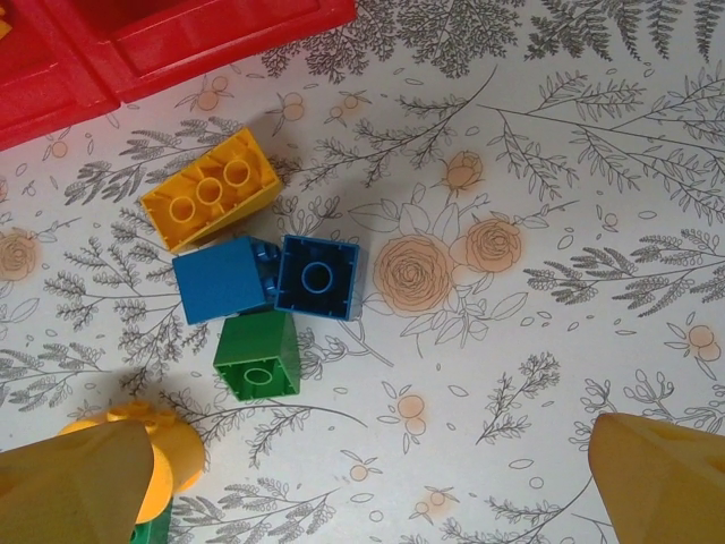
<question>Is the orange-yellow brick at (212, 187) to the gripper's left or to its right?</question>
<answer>Left.</answer>
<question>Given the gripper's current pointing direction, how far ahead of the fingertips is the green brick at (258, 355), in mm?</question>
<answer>About 93mm.</answer>
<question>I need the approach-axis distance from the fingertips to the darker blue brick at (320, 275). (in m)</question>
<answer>About 0.101m.</answer>
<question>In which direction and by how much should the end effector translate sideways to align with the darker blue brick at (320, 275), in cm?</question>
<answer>Left 2.0cm.</answer>
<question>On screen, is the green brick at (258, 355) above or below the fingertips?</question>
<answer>Above.</answer>
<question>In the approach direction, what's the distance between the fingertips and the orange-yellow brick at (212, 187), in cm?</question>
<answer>About 14.3cm.</answer>
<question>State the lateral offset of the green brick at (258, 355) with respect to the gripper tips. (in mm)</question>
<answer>Left 48mm.</answer>
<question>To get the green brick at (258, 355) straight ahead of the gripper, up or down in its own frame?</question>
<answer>Down.</answer>
